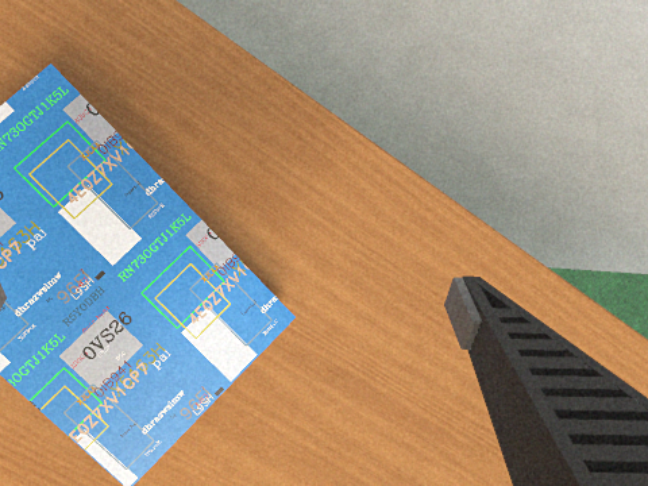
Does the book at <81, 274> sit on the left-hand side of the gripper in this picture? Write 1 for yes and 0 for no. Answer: 1
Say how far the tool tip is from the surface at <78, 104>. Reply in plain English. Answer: I'd put it at 18cm.
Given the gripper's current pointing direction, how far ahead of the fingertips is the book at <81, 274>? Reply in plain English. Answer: Around 10cm to go.
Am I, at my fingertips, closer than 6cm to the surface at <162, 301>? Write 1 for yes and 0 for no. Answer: 0
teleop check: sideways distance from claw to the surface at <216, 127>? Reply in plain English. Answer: Close to 2cm to the left.
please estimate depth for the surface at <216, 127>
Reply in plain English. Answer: 30cm, roughly.
